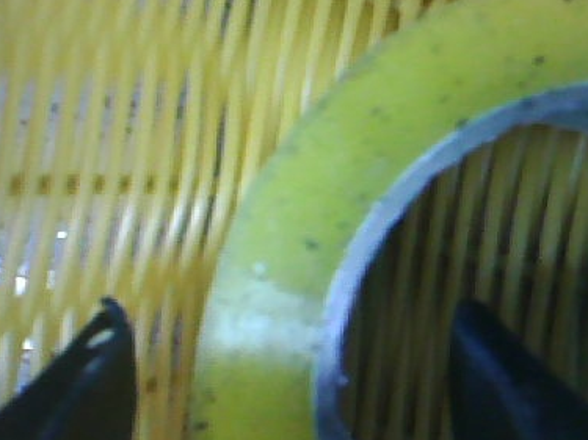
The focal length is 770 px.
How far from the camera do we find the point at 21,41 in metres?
0.105

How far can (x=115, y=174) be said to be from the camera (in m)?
0.126

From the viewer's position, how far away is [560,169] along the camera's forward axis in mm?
154

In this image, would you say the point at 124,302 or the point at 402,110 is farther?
the point at 124,302

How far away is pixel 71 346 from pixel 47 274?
0.063 feet

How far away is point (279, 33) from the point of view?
0.150m

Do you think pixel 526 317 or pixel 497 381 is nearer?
pixel 497 381

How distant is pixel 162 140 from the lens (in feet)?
0.440

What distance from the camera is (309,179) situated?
0.101 meters

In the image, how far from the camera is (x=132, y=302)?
0.133m

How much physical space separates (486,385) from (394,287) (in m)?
0.058

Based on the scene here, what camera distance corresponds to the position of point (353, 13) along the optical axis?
0.152 meters

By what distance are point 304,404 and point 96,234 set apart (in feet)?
0.149

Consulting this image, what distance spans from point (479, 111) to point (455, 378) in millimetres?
38

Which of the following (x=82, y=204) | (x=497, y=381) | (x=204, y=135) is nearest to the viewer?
(x=497, y=381)

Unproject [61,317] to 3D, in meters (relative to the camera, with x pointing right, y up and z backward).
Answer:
(-0.036, -0.015, -0.121)

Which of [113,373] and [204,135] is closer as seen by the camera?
[113,373]

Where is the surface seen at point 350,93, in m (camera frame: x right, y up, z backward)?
(0.008, 0.017, -0.101)

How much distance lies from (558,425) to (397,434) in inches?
2.98

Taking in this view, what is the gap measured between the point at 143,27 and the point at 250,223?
0.146ft

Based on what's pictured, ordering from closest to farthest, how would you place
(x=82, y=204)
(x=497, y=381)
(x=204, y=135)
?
(x=497, y=381)
(x=82, y=204)
(x=204, y=135)

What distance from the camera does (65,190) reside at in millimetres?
117

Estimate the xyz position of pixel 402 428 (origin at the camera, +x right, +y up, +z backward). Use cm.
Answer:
(2.1, -4.1, -15.5)
